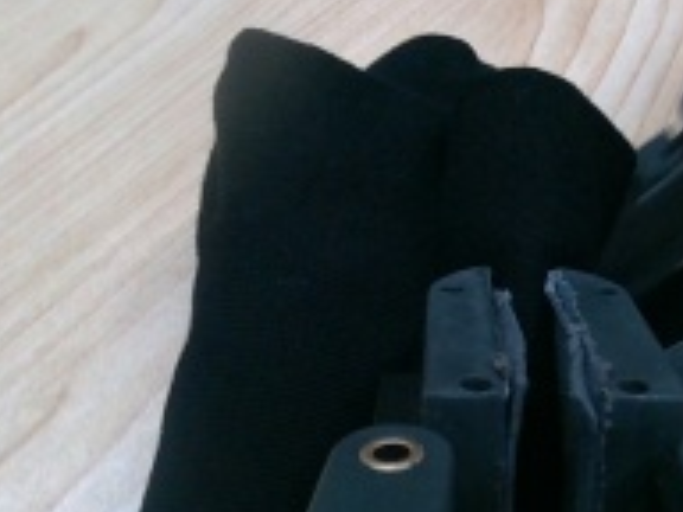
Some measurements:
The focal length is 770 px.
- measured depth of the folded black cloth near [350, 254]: 101 millimeters
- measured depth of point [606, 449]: 71 millimeters
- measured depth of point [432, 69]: 125 millimeters
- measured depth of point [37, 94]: 224 millimeters
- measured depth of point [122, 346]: 167 millimeters
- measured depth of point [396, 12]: 237 millimeters
